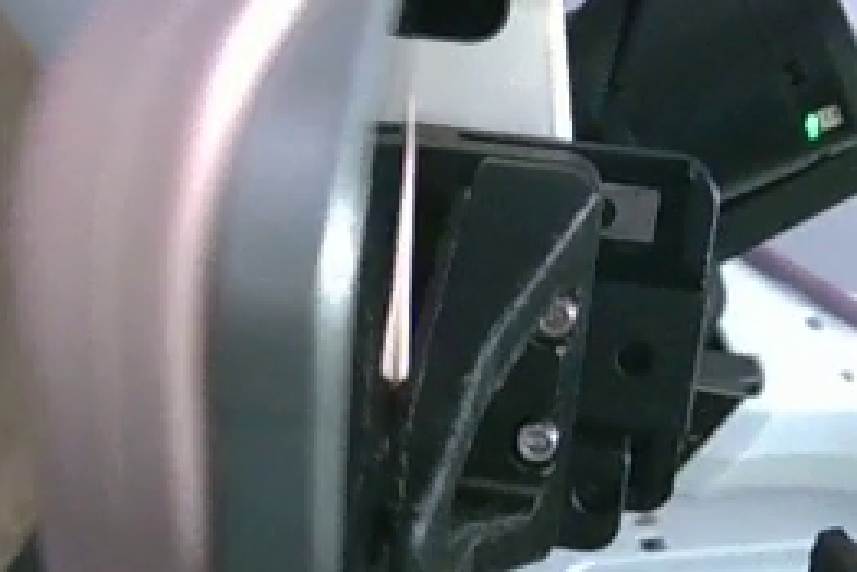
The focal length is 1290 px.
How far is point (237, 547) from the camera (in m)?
0.082
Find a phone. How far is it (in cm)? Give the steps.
Pixel: (191, 181)
Opposite edges: (27, 358), (346, 384)
Span in pixels = √((346 − 27)² + (384 − 358)²) = 320 px
True span ≈ 1.9 cm
Distance = focal length × true span ÷ span in pixels = 1290 × 1.9 ÷ 320 = 7.7 cm
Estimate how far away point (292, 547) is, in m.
0.081
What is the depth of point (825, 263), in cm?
71.3
